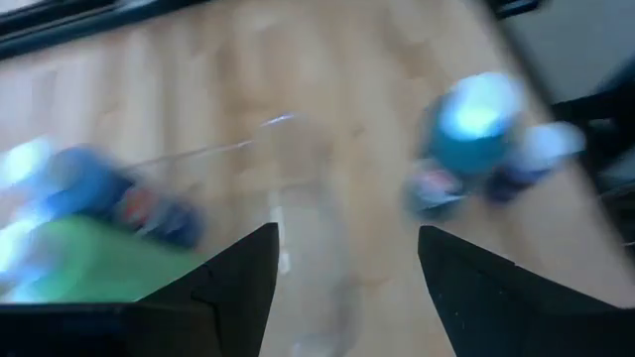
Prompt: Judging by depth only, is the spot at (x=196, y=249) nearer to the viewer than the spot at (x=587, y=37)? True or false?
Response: true

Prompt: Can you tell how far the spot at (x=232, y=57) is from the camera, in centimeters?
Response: 41.0

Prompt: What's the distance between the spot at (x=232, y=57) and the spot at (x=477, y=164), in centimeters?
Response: 34.0

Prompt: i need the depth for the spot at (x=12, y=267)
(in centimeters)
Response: 16.3

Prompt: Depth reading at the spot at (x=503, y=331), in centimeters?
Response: 6.5

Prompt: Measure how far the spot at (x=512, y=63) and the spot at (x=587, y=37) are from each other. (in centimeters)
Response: 75.0

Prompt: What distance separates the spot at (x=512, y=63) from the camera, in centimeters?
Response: 34.9

